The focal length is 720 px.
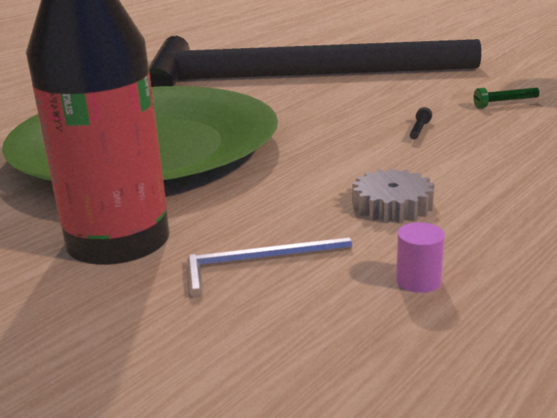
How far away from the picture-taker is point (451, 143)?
1.604ft

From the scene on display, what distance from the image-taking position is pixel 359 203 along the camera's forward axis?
39.8 centimetres

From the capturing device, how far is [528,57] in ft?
2.176

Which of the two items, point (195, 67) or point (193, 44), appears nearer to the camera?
point (195, 67)

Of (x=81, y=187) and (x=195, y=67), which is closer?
(x=81, y=187)

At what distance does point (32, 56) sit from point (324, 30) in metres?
0.508

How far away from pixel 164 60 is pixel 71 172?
0.287m

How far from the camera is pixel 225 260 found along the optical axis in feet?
1.175

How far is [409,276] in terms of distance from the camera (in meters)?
0.329

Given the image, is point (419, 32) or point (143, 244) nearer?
point (143, 244)

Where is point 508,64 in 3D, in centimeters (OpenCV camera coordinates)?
(20.6, -12.9, 64.6)

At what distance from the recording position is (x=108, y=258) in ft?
1.194

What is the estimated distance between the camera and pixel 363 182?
41.0 cm

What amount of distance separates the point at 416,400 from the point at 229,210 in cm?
18.0

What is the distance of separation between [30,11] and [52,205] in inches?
24.22

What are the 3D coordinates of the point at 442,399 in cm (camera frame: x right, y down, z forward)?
(6.1, 7.1, 26.8)

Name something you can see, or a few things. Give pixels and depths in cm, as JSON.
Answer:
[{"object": "hammer", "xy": [308, 59], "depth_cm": 62.6}, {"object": "cylinder", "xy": [420, 257], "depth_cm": 32.3}, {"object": "hex key", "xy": [257, 256], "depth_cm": 36.0}, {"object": "bolt", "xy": [421, 120], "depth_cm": 50.7}]

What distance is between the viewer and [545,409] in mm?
262
